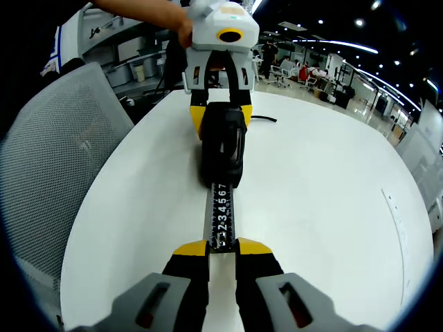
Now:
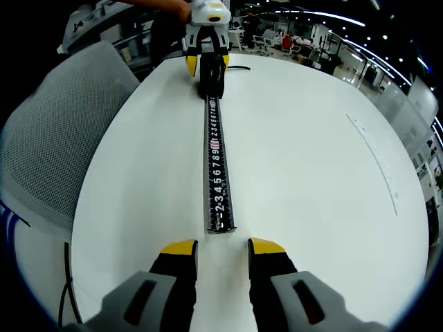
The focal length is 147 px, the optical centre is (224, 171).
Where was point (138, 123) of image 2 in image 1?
[115, 212]
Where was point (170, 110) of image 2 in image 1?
[156, 201]
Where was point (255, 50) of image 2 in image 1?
[272, 81]
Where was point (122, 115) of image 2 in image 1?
[100, 184]
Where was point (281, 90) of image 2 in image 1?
[316, 165]
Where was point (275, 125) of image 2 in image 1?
[306, 247]
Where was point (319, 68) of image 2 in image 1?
[334, 101]
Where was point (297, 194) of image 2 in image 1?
out of view
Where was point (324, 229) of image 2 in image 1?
out of view
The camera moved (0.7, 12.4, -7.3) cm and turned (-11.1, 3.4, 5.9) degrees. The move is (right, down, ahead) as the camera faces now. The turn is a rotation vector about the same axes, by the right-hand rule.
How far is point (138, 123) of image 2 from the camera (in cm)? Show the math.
Match in image 1: (115, 212)
Lens distortion: too large to triangulate
Depth by eye ≈ 21.8 cm
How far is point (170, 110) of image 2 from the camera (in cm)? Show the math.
Match in image 1: (156, 201)
Lens distortion: too large to triangulate
Depth by eye ≈ 23.5 cm
